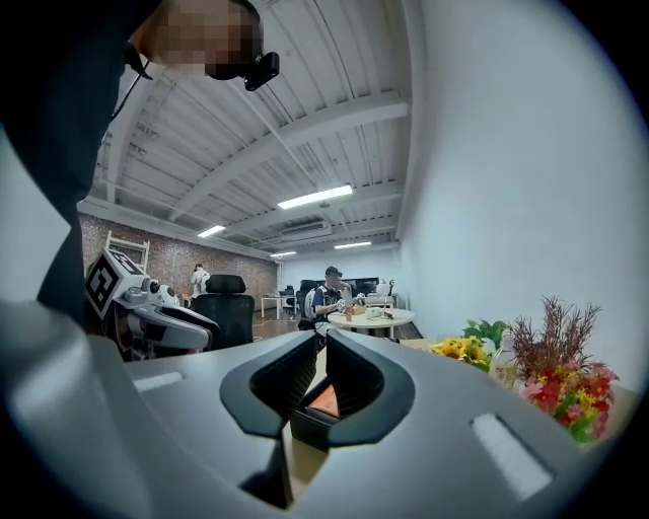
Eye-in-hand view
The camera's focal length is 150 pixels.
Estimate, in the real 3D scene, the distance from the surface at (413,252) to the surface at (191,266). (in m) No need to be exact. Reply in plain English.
The surface at (191,266) lies at a distance from the surface at (413,252) of about 5.7 meters.

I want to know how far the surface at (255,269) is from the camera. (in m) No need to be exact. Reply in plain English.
The camera's distance to the surface at (255,269) comes out to 5.2 meters.

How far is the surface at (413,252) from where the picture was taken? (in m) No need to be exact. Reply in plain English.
The distance from the camera to the surface at (413,252) is 3.0 meters.

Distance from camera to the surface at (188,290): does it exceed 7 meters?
no

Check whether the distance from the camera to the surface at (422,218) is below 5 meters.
yes

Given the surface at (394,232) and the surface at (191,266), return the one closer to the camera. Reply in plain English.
Between the surface at (394,232) and the surface at (191,266), the one that comes first in depth is the surface at (191,266).

